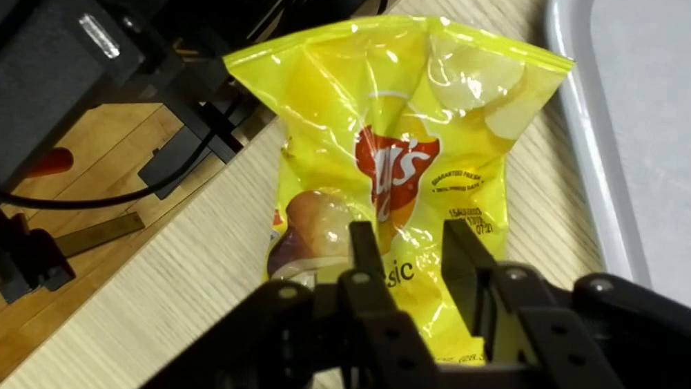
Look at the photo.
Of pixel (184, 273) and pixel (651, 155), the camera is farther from pixel (184, 273).
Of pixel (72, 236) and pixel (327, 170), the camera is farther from pixel (72, 236).
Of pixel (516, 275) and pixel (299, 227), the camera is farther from pixel (299, 227).
